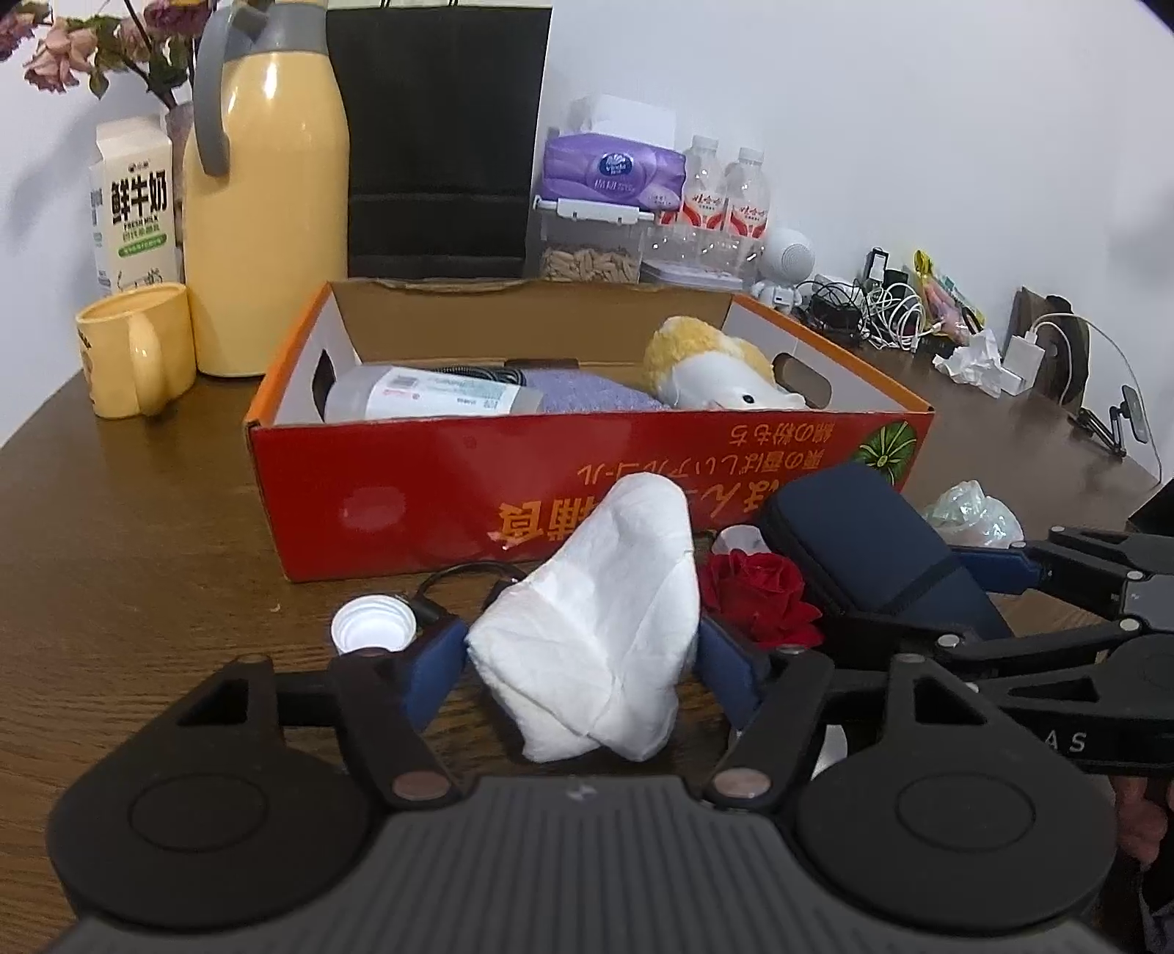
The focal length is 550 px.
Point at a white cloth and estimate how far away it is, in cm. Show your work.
Position in the image: (585, 647)
Edges: (520, 729), (694, 561)
Apparent span = √((694 − 520)² + (729 − 561)²) = 242 px
True span ≈ 6.5 cm
Depth = focal length × true span ÷ apparent span = 550 × 6.5 ÷ 242 = 14.8 cm
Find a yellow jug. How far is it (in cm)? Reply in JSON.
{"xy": [266, 160], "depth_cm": 27.8}
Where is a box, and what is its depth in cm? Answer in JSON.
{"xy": [373, 498], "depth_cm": 18.4}
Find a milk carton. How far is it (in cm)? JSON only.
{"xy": [148, 230], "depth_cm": 32.9}
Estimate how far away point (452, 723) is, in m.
0.16
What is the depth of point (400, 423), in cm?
17.0
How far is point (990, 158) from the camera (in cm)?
66.4
